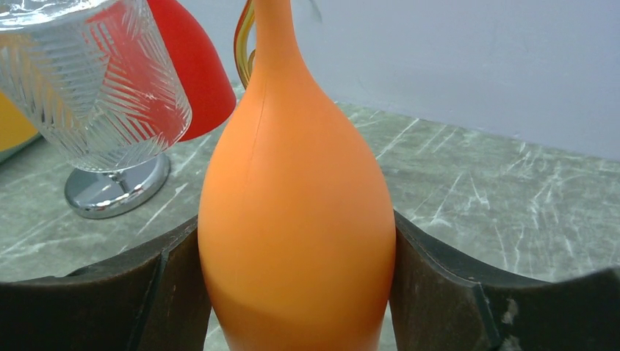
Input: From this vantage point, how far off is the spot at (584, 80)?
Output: about 39 centimetres
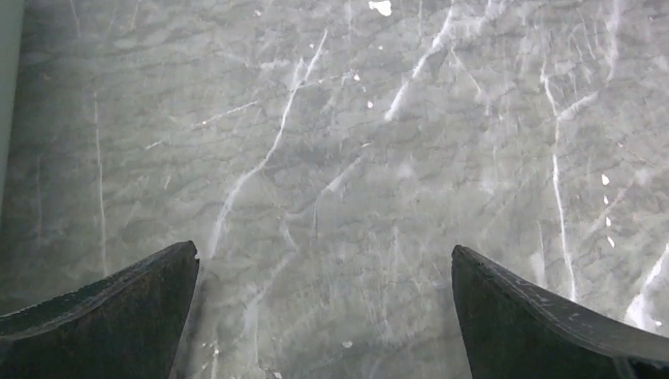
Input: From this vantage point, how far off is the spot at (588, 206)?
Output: about 19 centimetres
